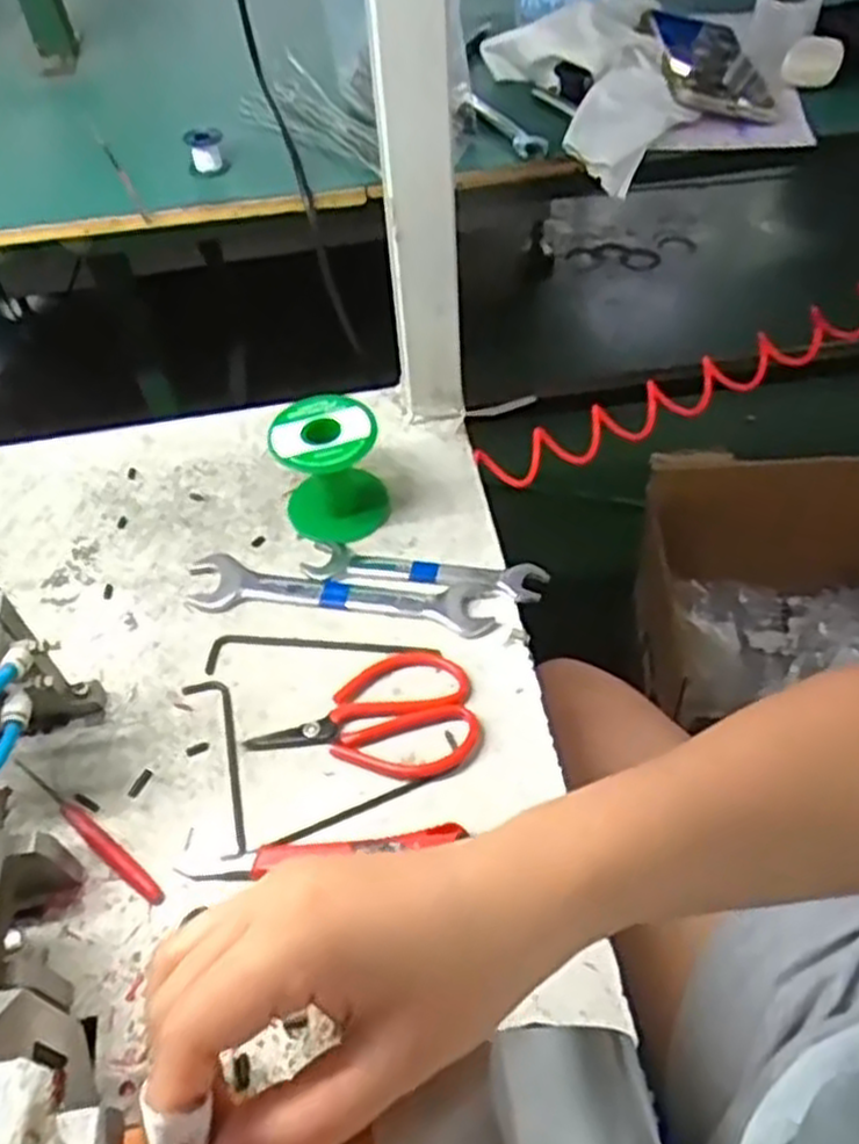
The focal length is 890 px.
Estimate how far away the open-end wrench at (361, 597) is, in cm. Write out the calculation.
Opposite edges: (190, 595), (498, 625)
Physical span parallel to the image plane: about 19.8 cm
Span in pixels = sqrt((498 - 190)^2 + (625 - 595)^2) = 309 px
Depth = focal length * physical span / span in pixels = 890 * 19.8 / 309 = 57.0 cm
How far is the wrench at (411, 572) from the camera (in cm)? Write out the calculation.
Opposite edges: (303, 564), (542, 586)
Physical span parallel to the image plane: about 15.4 cm
Span in pixels = sqrt((542 - 303)^2 + (586 - 564)^2) = 240 px
Depth = focal length * physical span / span in pixels = 890 * 15.4 / 240 = 57.1 cm
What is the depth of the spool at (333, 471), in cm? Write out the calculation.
Opposite edges: (328, 394), (328, 544)
Physical span parallel to the image plane: about 9.9 cm
Span in pixels = 544 - 394 = 150 px
Depth = focal length * physical span / span in pixels = 890 * 9.9 / 150 = 58.7 cm
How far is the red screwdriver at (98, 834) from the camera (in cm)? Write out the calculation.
Opposite edges: (19, 761), (162, 903)
Physical span parallel to the image plane: about 10.9 cm
Span in pixels = sqrt((162 - 19)^2 + (903 - 761)^2) = 202 px
Depth = focal length * physical span / span in pixels = 890 * 10.9 / 202 = 48.0 cm
